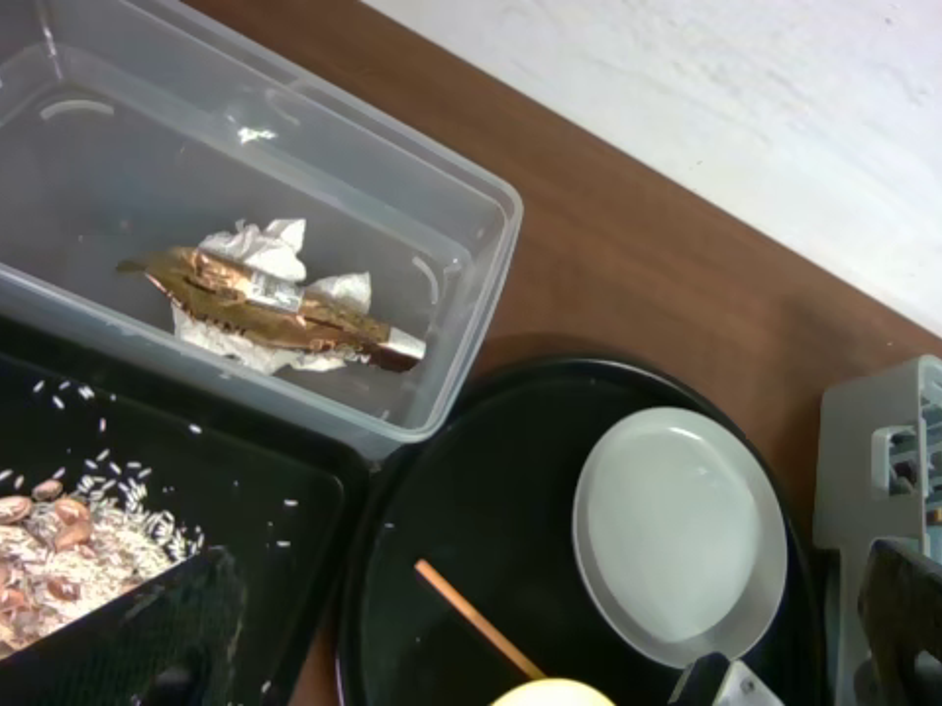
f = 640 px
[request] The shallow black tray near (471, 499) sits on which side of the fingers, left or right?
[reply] Easy: left.
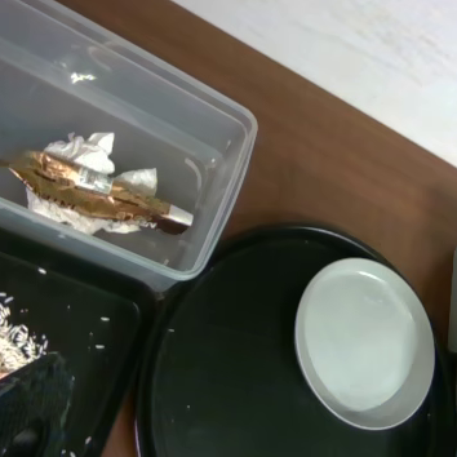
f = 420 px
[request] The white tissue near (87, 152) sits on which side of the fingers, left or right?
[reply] Easy: left.
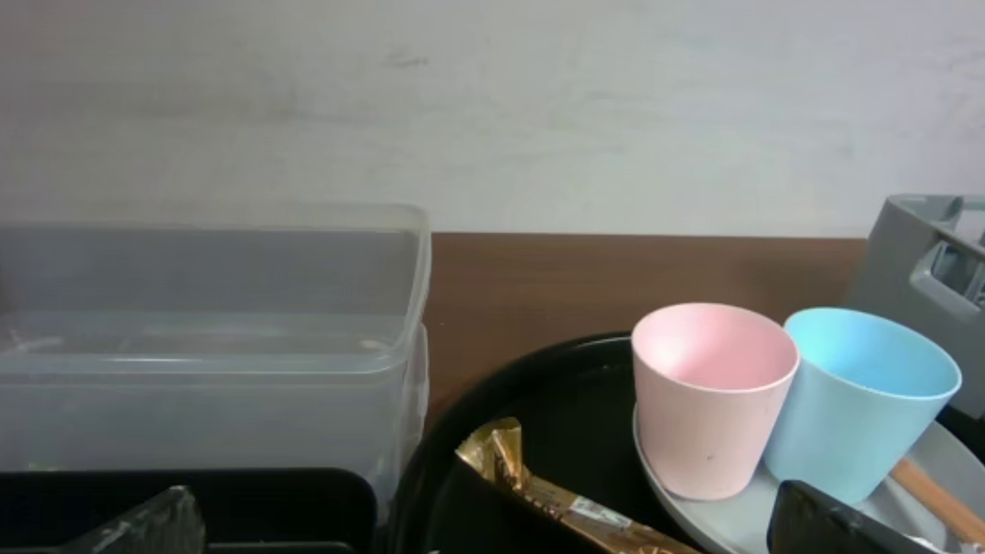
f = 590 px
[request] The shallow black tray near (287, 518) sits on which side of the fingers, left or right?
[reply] Easy: left.
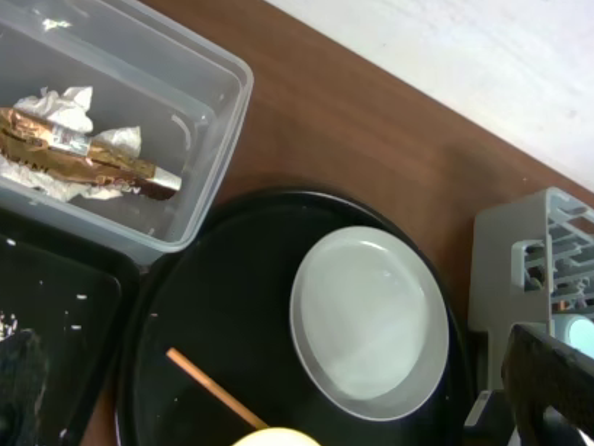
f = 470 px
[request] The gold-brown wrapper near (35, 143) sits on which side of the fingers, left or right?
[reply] Easy: left.
